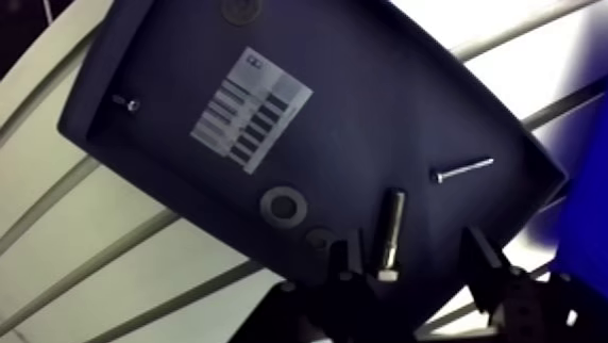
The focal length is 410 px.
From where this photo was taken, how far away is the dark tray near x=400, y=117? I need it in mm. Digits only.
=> 185
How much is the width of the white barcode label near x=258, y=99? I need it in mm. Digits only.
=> 36
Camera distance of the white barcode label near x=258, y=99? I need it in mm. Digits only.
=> 177
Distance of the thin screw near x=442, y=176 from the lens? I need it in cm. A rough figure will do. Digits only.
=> 19
